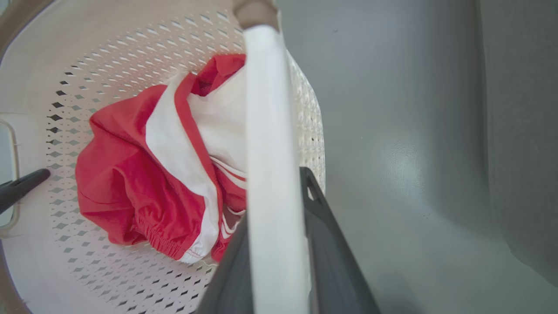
What's the distance from my viewpoint to the spot at pixel x=117, y=225 in centimetres? Leave out the unit.
=> 19.9
What is the true 3D distance from the spot at pixel x=393, y=237 to the spot at pixel x=452, y=28 in centimetres? Leave out the unit.
=> 18.7
Who is nearer to the camera, the spot at pixel x=236, y=89 or the spot at pixel x=406, y=203?
=> spot at pixel x=236, y=89
